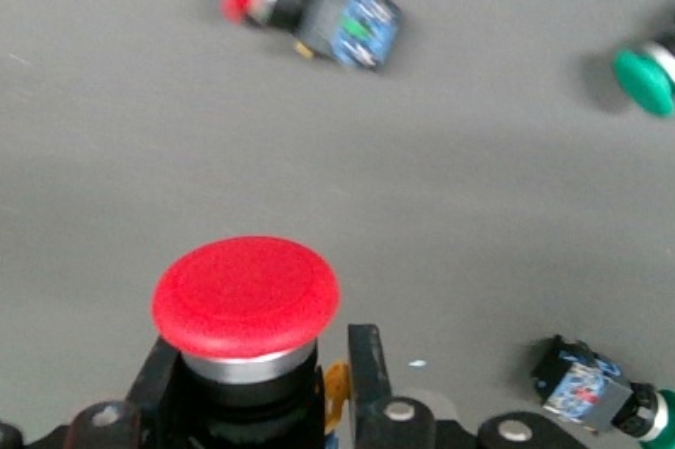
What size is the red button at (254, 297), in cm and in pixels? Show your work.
True span ≈ 4.1 cm
Edge pixels: (153, 297), (339, 297)
Span in pixels = 339 - 153 = 186 px
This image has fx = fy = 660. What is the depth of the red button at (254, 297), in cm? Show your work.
Distance from the camera = focal length · true span / span in pixels = 660 · 4.1 / 186 = 14.5 cm
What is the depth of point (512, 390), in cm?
39.6
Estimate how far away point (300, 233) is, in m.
0.37
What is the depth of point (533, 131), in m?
0.35
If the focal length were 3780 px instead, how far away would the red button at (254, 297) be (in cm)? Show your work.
Distance from the camera = focal length · true span / span in pixels = 3780 · 4.1 / 186 = 83.3 cm
